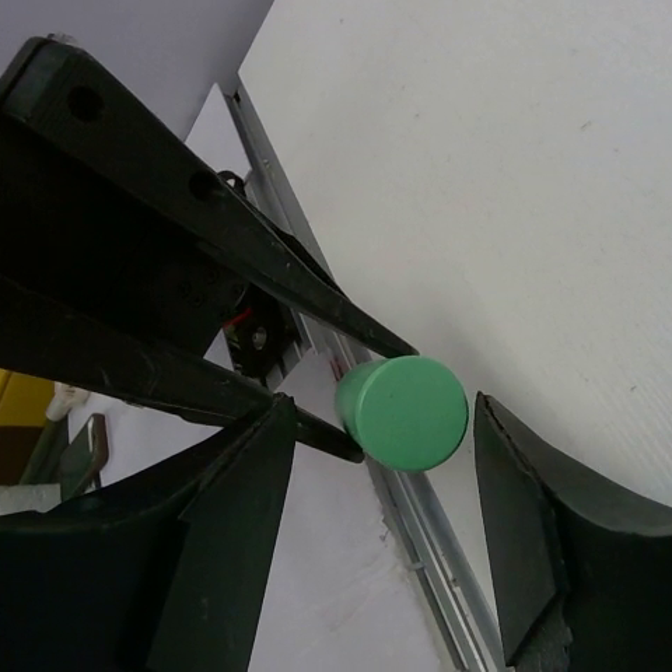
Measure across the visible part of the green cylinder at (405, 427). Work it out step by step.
Real size ≈ 2.9 cm
Endpoints: (395, 359), (412, 471)
Apparent size = √((412 - 395)² + (471 - 359)²) = 113 px
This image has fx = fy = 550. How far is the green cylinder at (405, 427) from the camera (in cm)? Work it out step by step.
Distance = focal length × real size / apparent size = 550 × 2.9 / 113 = 14.1 cm
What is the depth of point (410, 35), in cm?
41.7
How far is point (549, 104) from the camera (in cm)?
31.5
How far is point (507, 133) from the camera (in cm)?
33.5
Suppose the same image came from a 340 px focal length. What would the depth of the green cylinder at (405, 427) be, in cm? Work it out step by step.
Distance = focal length × real size / apparent size = 340 × 2.9 / 113 = 8.7 cm
